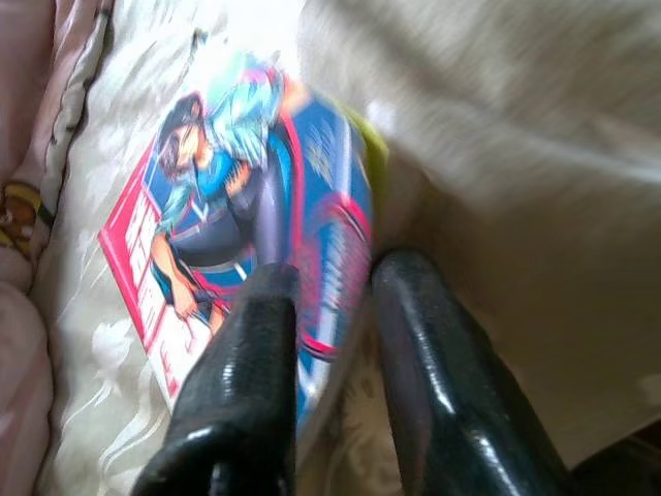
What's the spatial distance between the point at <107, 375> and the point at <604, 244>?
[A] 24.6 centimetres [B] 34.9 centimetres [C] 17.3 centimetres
[A] 24.6 centimetres
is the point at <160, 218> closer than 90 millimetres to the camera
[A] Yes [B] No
[B] No
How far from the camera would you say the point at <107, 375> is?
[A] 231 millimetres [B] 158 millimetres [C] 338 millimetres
[A] 231 millimetres
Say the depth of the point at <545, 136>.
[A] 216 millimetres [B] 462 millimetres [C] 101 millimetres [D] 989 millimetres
[C] 101 millimetres
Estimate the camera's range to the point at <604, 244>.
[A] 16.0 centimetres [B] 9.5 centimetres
[B] 9.5 centimetres
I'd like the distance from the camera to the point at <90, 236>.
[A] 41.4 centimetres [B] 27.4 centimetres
[B] 27.4 centimetres
